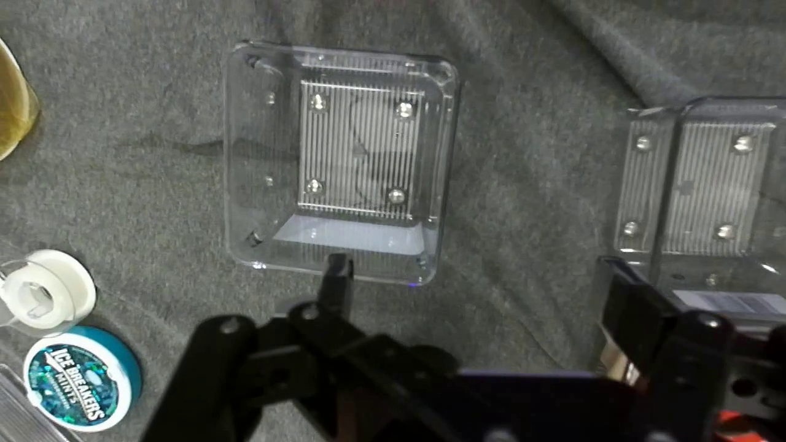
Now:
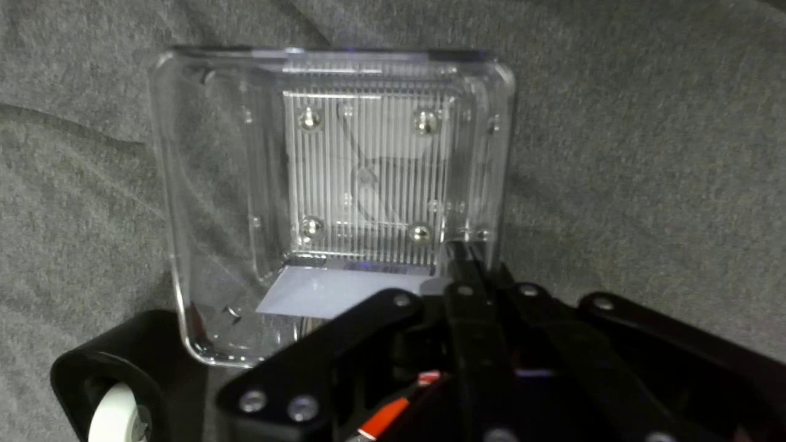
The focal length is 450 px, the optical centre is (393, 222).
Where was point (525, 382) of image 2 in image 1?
on the gripper
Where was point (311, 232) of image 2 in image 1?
moved
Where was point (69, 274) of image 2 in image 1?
hidden
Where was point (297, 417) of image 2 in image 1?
on the gripper
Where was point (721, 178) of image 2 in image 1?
out of view
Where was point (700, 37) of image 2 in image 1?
out of view
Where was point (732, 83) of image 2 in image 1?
out of view
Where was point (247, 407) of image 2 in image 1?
on the gripper
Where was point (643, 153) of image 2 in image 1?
out of view
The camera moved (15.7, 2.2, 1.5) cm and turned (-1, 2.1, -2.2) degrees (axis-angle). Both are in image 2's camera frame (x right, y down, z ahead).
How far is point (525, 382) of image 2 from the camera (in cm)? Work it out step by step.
Match in image 1: it moves with the camera, so can't triangulate
Depth by eye ≈ 9.2 cm
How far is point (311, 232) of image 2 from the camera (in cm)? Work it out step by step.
Match in image 1: it moved, so can't triangulate
Depth by eye ≈ 22.7 cm
